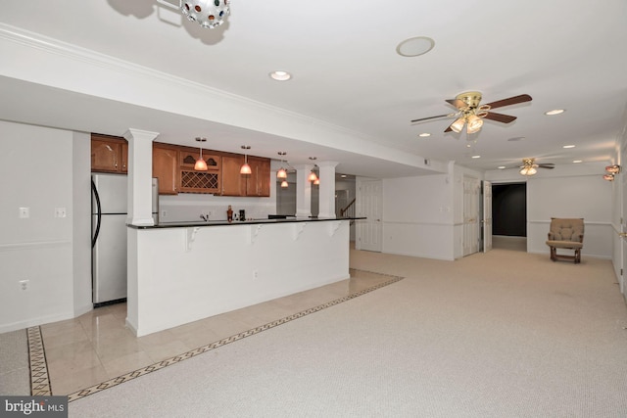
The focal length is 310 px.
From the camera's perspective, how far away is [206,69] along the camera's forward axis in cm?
264

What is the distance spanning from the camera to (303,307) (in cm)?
410

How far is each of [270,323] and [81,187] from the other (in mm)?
2990

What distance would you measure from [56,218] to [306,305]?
3273 millimetres

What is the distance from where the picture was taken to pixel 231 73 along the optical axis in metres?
2.74

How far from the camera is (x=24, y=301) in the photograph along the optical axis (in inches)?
136

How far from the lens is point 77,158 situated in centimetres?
388

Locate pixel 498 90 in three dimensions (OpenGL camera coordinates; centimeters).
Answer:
(187, 120, -310)

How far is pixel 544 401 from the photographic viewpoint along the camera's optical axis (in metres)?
2.13

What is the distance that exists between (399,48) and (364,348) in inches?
103

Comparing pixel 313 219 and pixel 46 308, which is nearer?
pixel 46 308

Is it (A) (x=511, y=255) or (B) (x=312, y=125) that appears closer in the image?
(B) (x=312, y=125)

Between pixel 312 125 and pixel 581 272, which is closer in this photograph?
pixel 312 125

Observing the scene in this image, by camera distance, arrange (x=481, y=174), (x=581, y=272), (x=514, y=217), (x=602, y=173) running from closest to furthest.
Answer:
1. (x=581, y=272)
2. (x=602, y=173)
3. (x=481, y=174)
4. (x=514, y=217)

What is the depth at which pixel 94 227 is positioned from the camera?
13.4 feet

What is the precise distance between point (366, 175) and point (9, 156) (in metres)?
7.07

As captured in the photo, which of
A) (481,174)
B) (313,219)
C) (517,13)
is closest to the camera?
(517,13)

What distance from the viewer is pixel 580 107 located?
360cm

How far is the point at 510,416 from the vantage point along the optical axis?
1986 mm

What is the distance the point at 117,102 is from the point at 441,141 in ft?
15.7

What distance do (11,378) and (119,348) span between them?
0.74 meters

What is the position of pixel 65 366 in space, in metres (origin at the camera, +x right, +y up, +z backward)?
(-2.11, -1.34, -2.60)

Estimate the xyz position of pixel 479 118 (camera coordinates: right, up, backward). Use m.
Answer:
(1.72, 0.93, -3.16)
